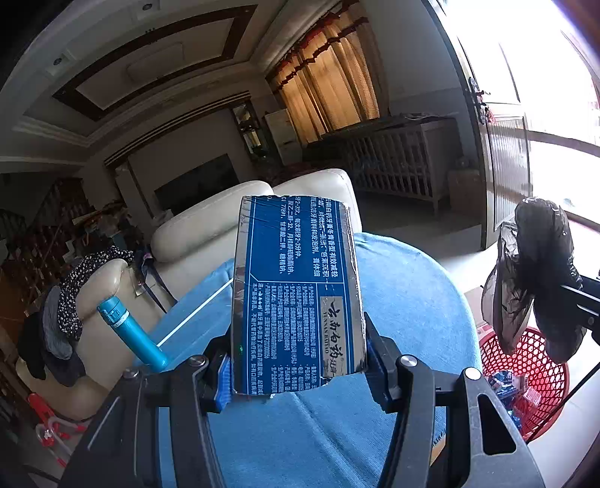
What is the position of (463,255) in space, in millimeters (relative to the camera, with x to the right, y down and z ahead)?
(1109, -17, 1268)

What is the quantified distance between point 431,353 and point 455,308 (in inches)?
4.27

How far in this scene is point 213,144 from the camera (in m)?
4.12

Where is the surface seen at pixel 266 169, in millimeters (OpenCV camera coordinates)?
(-716, -1883, 4636)

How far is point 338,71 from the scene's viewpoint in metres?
2.37

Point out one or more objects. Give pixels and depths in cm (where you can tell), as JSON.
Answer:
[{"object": "blue toothpaste carton", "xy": [296, 297], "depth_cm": 8.9}, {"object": "bag", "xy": [533, 278]}, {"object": "counter", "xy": [405, 300], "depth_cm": 41.5}]

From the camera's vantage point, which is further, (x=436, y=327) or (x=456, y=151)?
(x=456, y=151)

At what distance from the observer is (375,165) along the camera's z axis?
2.13m

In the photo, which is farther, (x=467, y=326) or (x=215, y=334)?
(x=215, y=334)

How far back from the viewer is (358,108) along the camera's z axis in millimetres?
2532

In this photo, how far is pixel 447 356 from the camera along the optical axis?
0.28 metres

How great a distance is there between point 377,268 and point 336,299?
0.48 meters

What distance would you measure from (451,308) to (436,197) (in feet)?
5.62

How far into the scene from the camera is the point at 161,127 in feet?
11.39

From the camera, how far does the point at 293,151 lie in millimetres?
4390

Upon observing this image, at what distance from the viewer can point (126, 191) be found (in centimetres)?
358.7

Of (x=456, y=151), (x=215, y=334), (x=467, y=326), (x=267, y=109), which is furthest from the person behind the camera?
(x=267, y=109)

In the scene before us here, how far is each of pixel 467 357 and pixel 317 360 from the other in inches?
12.86
